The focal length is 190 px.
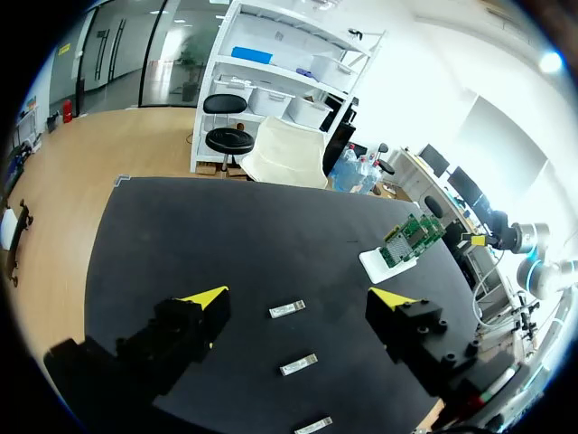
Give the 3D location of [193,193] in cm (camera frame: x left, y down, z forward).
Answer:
(20.9, -5.5, 34.0)

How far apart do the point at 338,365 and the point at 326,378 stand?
30mm

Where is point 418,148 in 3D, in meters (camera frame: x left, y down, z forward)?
(-2.177, -1.301, 2.736)

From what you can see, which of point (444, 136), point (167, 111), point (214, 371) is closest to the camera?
point (214, 371)

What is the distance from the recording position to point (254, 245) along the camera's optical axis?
327mm

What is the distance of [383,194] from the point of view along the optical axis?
271.7 centimetres

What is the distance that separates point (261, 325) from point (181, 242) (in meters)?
0.178

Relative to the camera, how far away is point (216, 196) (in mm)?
361

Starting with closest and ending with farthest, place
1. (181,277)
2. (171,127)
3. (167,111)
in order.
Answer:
(181,277)
(171,127)
(167,111)

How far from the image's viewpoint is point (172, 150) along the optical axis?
4.862ft

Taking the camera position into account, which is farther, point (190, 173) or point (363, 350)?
point (190, 173)

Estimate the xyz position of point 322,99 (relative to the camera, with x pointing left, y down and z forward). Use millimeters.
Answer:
(-269, -1300, 1713)

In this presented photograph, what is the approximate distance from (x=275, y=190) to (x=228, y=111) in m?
0.929

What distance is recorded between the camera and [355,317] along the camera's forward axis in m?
0.304

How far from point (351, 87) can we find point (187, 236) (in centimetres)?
166.0

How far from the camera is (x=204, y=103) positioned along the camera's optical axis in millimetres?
899

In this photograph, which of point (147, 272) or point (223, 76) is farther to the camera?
point (223, 76)

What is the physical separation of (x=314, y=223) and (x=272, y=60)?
162.9cm

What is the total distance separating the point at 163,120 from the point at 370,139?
2.893 m

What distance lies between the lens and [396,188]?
317.1 cm

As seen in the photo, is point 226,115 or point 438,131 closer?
point 226,115

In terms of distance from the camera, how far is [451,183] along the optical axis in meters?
2.210

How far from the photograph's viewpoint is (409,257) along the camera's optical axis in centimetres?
40.6
